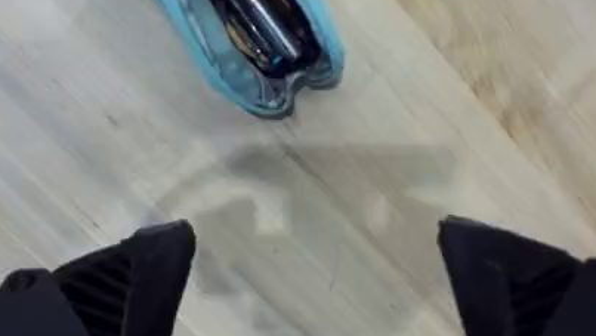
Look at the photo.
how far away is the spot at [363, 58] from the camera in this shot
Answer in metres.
That's 0.405 metres.
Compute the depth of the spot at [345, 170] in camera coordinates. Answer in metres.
About 0.410 metres.
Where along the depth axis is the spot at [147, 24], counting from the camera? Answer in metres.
Roughly 0.391 metres from the viewpoint.
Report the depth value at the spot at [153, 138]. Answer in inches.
Roughly 15.6 inches.
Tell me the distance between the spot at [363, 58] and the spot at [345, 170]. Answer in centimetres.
8.5 centimetres
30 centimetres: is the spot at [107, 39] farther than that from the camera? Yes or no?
yes
